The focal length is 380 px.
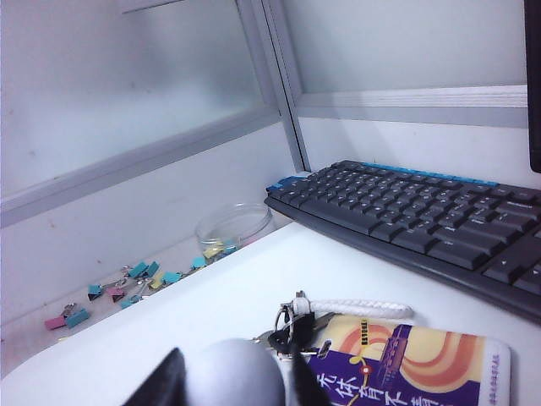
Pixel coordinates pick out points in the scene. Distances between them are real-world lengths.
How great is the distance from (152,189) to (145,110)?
0.385 ft

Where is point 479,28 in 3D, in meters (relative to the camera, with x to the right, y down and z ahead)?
(0.182, -0.154, 0.344)

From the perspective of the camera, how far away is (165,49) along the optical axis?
563mm

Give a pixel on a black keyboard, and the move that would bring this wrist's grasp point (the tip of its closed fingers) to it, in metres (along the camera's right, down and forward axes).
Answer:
(423, 220), offset (0.136, -0.021, 0.237)

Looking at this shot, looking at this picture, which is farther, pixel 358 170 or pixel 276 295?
pixel 358 170

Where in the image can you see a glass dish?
(232, 223)

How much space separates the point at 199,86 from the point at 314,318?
0.44m

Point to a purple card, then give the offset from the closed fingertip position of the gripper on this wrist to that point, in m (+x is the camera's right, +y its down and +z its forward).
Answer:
(406, 359), offset (0.087, 0.057, 0.134)

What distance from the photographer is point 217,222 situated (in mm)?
526

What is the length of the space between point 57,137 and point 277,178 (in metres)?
0.34

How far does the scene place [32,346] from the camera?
45.7cm

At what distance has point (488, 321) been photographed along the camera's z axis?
244mm

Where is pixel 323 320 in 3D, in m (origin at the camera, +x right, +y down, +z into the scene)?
(0.034, 0.085, 0.274)

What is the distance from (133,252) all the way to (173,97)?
0.24 meters

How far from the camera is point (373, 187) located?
0.43m

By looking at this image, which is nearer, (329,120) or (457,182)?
(457,182)

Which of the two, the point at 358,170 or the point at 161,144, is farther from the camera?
the point at 161,144

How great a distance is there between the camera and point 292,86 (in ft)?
2.05

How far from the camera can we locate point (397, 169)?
46.3 cm

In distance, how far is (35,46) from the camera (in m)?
0.49
